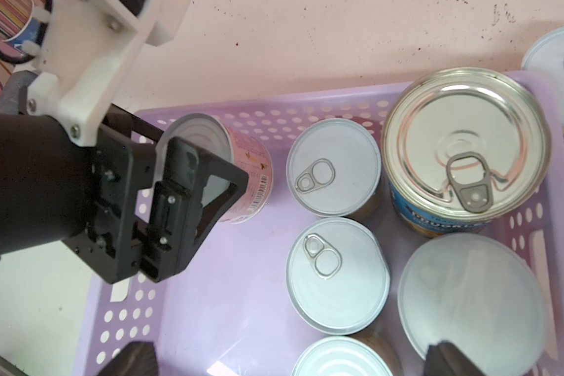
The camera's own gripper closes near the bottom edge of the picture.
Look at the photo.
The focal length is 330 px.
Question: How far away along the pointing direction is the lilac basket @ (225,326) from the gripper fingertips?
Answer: 6.3 inches.

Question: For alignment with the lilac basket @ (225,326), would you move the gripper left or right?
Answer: Left.

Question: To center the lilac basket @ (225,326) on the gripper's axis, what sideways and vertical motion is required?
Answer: 2.8 inches left, 7.0 inches down.

